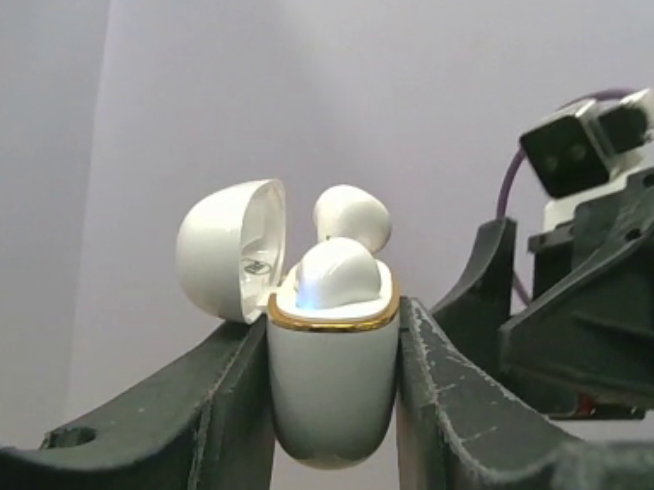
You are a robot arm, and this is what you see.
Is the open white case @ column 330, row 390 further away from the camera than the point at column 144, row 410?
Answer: Yes
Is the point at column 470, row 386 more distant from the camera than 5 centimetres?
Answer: Yes
